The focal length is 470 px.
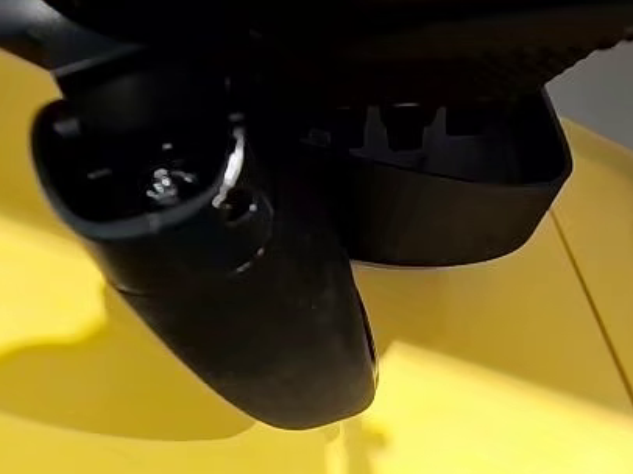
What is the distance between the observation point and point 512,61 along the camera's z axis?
2.18 inches

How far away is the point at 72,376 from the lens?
0.11 metres

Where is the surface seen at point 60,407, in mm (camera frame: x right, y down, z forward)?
(-56, 38, 108)

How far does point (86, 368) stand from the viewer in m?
0.12

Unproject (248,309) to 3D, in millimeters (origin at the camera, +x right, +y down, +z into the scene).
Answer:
(-9, 10, 64)

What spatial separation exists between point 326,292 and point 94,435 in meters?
0.07

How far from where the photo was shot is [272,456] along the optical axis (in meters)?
0.11

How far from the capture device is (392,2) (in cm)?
4.9

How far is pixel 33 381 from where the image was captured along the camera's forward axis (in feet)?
0.36

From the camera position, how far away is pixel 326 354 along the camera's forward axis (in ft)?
0.23

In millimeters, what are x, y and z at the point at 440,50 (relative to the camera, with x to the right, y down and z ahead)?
(14, -21, 54)

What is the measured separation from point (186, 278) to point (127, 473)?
0.07 m

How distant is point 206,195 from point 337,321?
2.7 centimetres

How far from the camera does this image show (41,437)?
0.10 meters

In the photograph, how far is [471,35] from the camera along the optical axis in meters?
0.05

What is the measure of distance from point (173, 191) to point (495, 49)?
4.0cm

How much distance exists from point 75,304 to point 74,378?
2.1 cm
